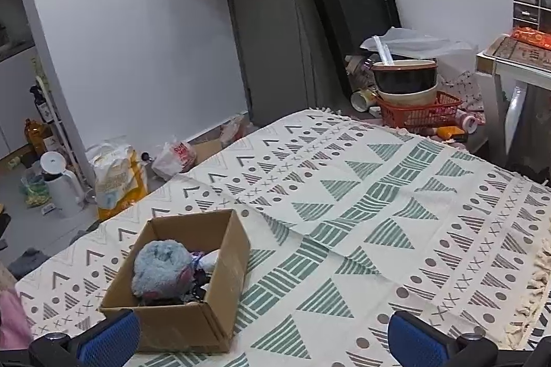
Query: In a 1x2 grid whose cells are indexed by decreasing x, which cell contains the fluffy blue-grey plush, column 0 or column 1?
A. column 1
B. column 0
Result: A. column 1
Query: Held at the same distance in front of a wrist camera, which would block more of the view, the fluffy blue-grey plush or the brown cardboard box at (192, 327)?
A. the brown cardboard box
B. the fluffy blue-grey plush
Result: A. the brown cardboard box
Query: Suppose the right arm holds the fluffy blue-grey plush and the left arm holds the brown cardboard box at (192, 327), each across its width. Which arm has its fingers farther apart, left arm or right arm?
A. right arm
B. left arm
Result: B. left arm
